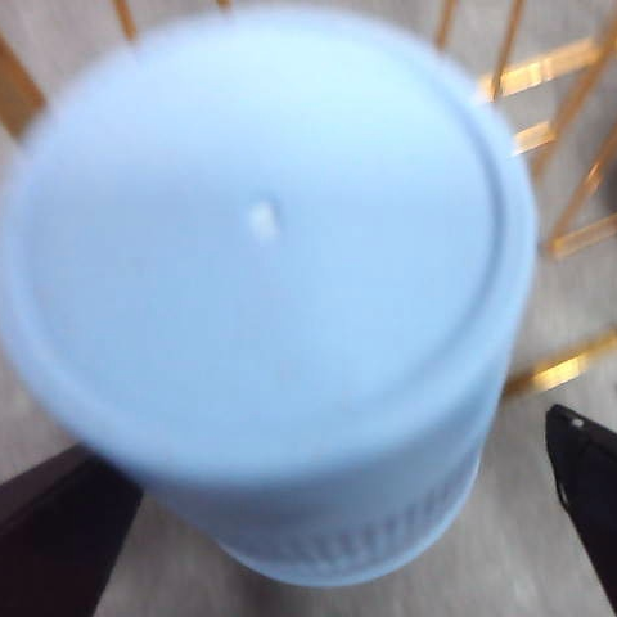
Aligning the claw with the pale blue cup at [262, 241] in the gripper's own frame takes 11 mm to the left and 55 mm up.
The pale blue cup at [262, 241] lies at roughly 70 mm from the camera.
